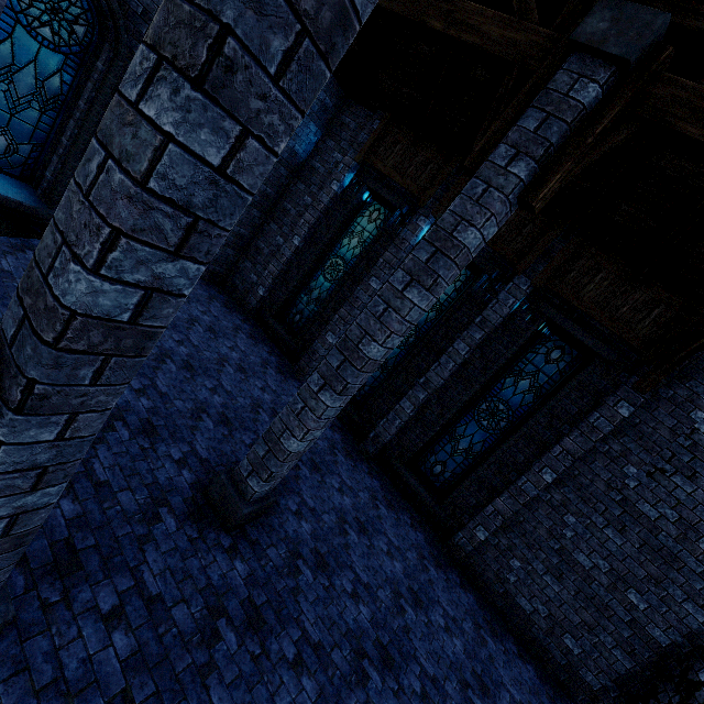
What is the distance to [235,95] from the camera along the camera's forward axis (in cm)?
130

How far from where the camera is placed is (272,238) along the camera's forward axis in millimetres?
11297

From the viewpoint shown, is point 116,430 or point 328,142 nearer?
point 116,430

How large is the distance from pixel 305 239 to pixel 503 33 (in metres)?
7.58

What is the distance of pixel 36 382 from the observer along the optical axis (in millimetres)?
1586

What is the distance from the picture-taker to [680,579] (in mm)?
6297

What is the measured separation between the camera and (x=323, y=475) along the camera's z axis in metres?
7.39

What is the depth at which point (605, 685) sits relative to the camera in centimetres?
665

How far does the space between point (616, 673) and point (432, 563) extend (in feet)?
12.1

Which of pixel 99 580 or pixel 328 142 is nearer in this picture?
pixel 99 580

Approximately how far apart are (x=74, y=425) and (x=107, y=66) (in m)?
8.09

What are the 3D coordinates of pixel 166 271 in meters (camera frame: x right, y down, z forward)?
(-0.85, -0.37, 1.61)

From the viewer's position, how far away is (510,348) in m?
7.96

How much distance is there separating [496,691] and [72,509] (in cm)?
697

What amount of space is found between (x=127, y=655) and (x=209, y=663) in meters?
0.81

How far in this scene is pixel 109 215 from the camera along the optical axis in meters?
1.36

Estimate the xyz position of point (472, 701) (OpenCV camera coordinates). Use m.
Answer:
(1.83, 5.29, 5.34)

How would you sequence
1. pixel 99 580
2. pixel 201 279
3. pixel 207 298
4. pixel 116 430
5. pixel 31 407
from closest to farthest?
pixel 31 407 < pixel 99 580 < pixel 116 430 < pixel 207 298 < pixel 201 279

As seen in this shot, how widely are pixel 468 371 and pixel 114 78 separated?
9346mm

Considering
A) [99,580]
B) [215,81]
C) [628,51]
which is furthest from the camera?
[99,580]

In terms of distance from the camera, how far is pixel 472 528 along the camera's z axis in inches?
309

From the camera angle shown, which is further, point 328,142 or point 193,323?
point 328,142

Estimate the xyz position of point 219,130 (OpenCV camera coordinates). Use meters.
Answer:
(-0.51, -0.85, 1.35)
